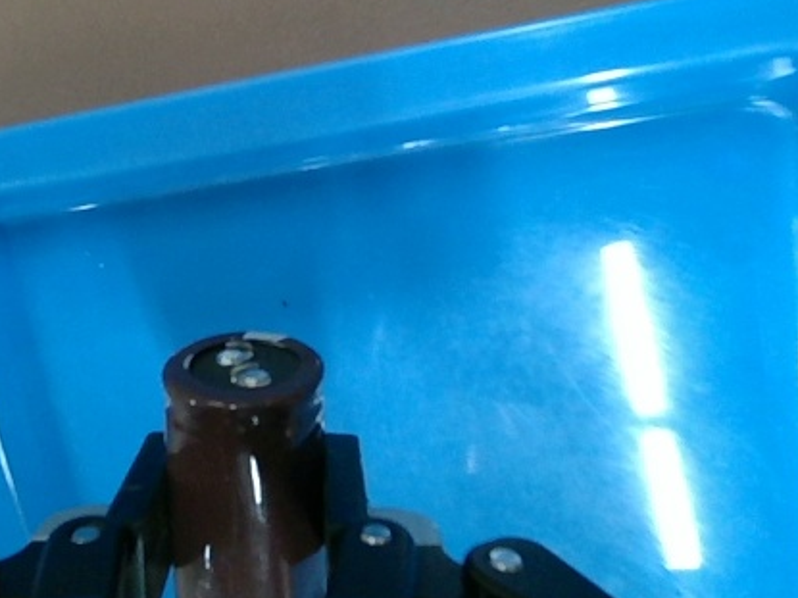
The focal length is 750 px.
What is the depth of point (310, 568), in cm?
13.5
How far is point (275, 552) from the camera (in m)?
0.130
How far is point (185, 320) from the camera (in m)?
0.197
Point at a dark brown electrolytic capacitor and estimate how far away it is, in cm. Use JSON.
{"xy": [237, 493], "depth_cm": 12.7}
